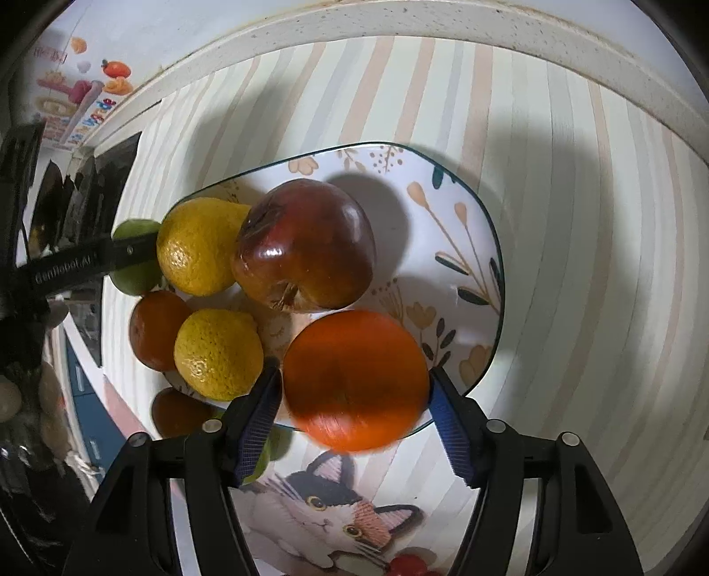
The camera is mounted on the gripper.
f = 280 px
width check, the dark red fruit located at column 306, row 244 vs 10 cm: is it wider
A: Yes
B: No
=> B
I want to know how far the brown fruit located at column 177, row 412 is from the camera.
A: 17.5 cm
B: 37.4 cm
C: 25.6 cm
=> A
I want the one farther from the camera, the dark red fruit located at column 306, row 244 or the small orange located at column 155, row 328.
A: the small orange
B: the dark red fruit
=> A
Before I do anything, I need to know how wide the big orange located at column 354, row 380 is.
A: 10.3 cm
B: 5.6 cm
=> B
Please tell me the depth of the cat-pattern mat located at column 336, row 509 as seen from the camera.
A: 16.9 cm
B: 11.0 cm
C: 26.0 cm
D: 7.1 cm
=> A
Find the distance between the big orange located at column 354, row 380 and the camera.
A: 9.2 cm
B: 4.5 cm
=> A
